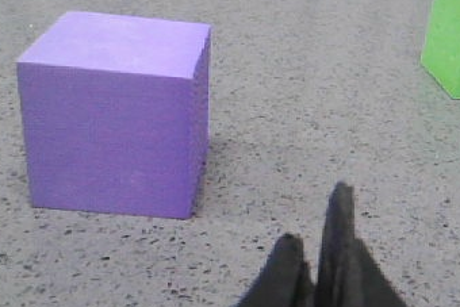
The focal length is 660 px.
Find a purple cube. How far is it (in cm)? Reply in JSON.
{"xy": [114, 85], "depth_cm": 23.1}
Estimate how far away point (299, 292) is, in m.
0.103
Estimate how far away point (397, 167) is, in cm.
31.6
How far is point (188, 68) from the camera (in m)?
0.239
